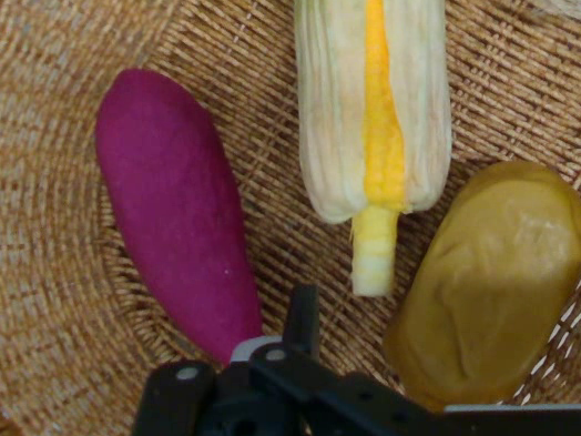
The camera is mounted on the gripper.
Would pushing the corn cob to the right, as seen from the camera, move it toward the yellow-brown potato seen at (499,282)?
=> yes
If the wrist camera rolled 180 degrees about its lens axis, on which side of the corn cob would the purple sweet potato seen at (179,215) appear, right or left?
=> right
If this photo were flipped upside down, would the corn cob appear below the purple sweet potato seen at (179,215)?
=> yes
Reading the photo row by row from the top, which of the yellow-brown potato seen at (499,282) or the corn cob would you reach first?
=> the corn cob
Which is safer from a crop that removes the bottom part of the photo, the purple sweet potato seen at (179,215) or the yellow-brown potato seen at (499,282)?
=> the purple sweet potato
